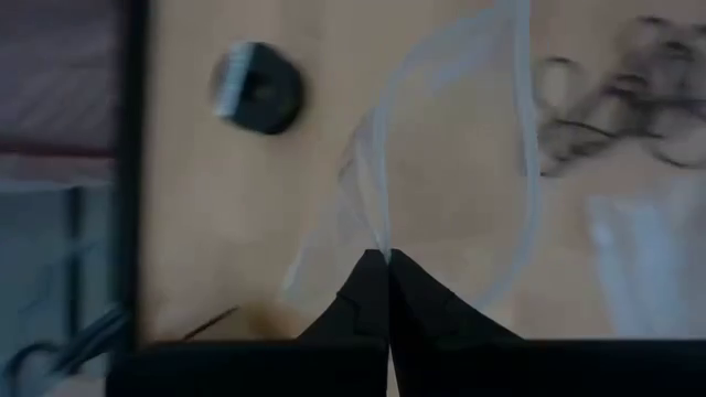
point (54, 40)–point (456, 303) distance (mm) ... 1108
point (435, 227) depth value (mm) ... 280
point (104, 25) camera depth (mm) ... 929
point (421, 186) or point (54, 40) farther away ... point (54, 40)
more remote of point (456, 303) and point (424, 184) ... point (424, 184)
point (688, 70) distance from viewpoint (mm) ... 236
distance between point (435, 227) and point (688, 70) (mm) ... 198
